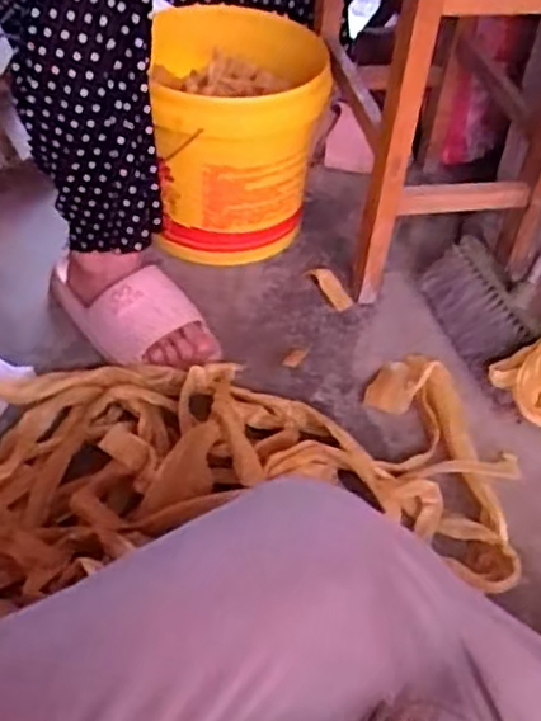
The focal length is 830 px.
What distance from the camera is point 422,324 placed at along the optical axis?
39.46 inches

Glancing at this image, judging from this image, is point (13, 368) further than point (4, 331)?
No

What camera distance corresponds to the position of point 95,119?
0.776 metres

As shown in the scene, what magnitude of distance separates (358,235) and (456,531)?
18.34 inches

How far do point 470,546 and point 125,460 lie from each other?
0.329m

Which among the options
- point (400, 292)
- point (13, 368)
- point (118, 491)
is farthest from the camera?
point (400, 292)

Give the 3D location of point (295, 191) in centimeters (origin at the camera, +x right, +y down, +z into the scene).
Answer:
(3.1, -21.2, 102.2)

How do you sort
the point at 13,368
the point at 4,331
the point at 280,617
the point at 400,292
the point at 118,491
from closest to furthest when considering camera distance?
the point at 280,617, the point at 118,491, the point at 13,368, the point at 4,331, the point at 400,292

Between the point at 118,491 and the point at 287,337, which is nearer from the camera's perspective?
the point at 118,491

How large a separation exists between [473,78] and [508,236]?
0.822 feet

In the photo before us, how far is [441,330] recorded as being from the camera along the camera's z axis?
3.283 ft

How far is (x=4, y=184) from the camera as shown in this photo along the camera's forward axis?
3.559 ft

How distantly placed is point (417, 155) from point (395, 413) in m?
0.540

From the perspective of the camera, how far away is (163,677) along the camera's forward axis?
34.7 centimetres

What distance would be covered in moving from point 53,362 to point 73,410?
8.9cm

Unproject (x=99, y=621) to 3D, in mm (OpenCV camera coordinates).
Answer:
(-74, 114, 370)

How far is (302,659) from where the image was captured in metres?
0.365

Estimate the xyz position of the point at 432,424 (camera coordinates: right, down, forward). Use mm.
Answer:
(172, 68, 876)

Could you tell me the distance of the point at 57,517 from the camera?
29.77 inches

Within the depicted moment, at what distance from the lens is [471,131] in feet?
3.914

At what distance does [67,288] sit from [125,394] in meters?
0.182

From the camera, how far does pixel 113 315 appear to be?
2.982 feet
